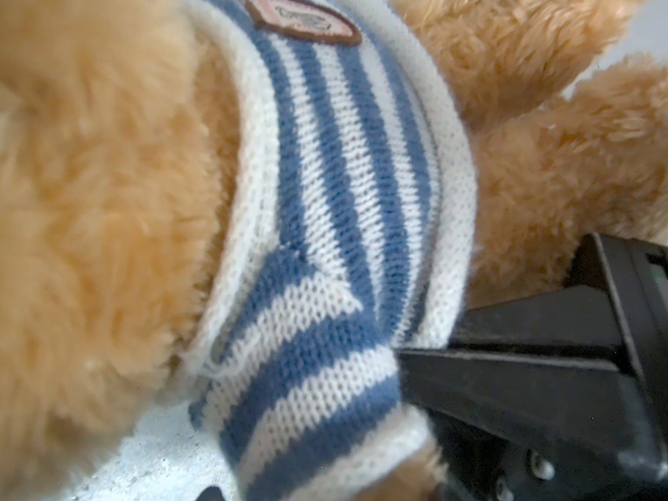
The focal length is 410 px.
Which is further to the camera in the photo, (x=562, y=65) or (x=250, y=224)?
(x=562, y=65)

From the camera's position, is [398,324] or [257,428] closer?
[257,428]

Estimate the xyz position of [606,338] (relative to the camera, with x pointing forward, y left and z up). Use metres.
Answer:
(0.101, -0.067, -0.021)

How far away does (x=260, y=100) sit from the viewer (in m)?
0.085

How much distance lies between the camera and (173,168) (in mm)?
73

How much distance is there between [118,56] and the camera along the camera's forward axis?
0.213 feet

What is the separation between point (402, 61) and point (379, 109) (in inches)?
1.13

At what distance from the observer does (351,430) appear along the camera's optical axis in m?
0.078

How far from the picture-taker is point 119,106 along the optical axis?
0.066m

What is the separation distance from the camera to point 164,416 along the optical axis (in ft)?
0.497

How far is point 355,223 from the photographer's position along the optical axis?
9.2 cm

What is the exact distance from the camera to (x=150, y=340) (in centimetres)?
7.2

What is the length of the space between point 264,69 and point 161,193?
0.035 meters

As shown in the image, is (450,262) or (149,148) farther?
(450,262)

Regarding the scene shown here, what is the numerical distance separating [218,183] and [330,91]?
37 mm

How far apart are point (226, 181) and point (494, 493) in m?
0.108

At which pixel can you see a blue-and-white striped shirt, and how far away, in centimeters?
(330, 187), 9.1 centimeters

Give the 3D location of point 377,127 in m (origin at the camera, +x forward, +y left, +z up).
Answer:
(0.103, -0.011, 0.028)
